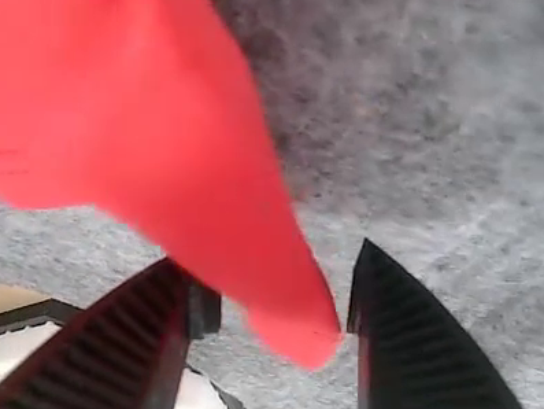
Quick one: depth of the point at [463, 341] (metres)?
~0.101 m.
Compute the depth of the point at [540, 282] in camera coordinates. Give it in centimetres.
~14.8 cm.
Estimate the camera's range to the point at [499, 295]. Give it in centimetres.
~15.7 cm.
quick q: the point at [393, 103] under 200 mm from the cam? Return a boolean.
True
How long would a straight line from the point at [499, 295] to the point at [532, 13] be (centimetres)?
~8.3 cm.
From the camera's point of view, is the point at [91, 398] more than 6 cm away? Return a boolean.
True
